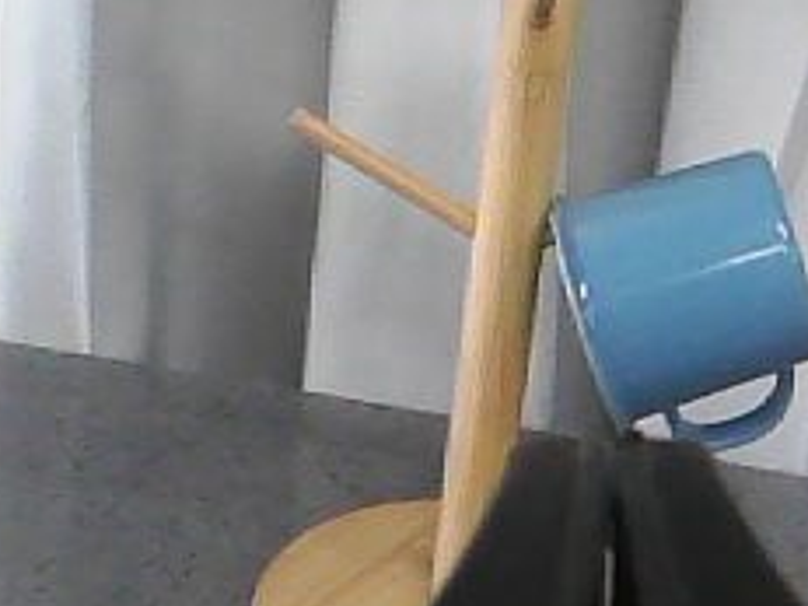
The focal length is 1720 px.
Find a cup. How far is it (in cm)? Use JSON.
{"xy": [680, 260], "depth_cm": 49.4}
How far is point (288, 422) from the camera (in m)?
0.68
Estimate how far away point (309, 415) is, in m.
0.69
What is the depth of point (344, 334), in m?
0.71
